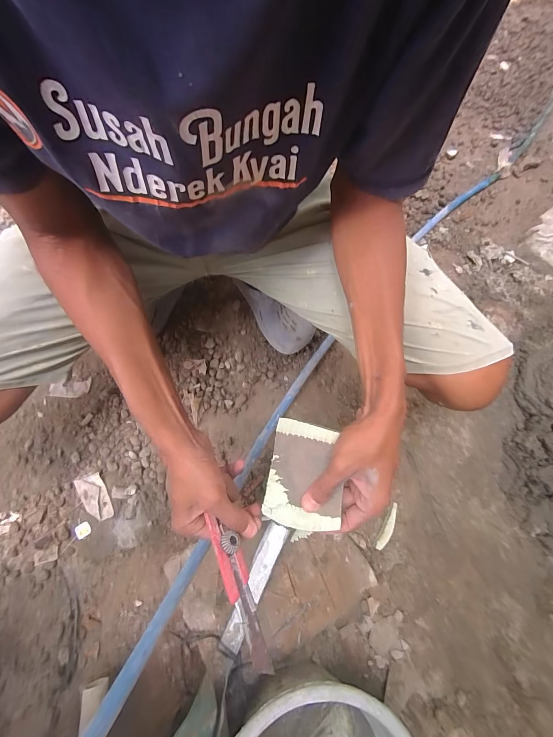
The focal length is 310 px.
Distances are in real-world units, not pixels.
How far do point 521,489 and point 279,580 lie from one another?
19.48 inches

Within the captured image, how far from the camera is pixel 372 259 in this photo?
333 mm

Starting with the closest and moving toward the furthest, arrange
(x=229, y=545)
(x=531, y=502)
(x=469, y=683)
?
(x=229, y=545), (x=469, y=683), (x=531, y=502)

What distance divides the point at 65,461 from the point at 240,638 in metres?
0.438

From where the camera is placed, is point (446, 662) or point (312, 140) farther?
point (446, 662)

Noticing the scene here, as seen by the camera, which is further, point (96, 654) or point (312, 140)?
point (96, 654)

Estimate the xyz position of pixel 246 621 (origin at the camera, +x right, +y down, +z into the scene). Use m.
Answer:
(-0.028, 0.237, 0.290)

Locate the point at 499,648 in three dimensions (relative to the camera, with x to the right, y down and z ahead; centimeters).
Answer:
(38.5, 48.5, 53.6)

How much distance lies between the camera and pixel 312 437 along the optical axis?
0.351 m

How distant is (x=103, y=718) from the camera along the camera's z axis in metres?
0.265

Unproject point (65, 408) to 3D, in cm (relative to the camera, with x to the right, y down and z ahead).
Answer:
(-42.8, 8.1, 62.9)

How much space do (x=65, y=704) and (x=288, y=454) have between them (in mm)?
582

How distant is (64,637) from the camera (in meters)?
0.525

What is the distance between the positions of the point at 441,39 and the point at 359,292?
19.5 cm

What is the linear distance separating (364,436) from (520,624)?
57.6 cm

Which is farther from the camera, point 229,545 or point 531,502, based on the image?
point 531,502

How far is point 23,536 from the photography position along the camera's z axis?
1.863ft

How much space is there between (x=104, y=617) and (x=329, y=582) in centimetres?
38.1

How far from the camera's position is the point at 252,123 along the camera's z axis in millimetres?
216

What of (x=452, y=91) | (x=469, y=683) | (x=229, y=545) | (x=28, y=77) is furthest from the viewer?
(x=469, y=683)

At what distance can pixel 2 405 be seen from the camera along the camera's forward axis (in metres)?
0.402

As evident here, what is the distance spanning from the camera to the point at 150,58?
0.163 meters

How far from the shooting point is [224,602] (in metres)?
0.463
